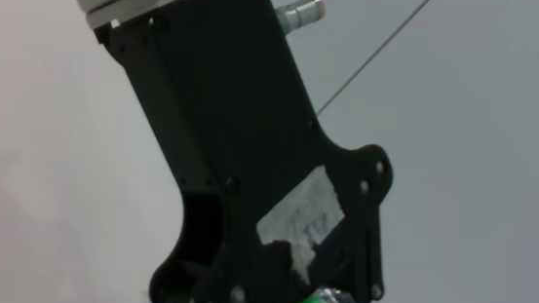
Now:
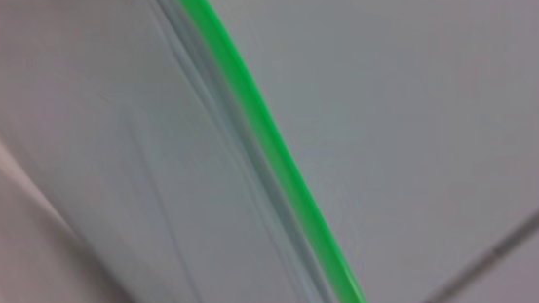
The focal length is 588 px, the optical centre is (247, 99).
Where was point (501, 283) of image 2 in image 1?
out of view
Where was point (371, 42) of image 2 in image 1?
out of view
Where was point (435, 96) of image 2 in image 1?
out of view
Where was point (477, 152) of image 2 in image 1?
out of view
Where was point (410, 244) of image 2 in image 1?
out of view
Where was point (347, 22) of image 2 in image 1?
out of view
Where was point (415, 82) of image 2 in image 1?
out of view
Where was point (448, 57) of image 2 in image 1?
out of view
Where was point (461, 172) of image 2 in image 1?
out of view
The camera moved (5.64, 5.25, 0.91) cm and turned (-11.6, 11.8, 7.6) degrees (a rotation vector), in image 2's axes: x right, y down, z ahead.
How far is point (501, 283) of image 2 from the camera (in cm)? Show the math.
Same point in image 1: out of view, so can't triangulate
Estimated depth ≈ 25.6 cm
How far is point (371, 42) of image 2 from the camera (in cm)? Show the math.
Same point in image 1: out of view, so can't triangulate
Estimated depth ≈ 31.9 cm
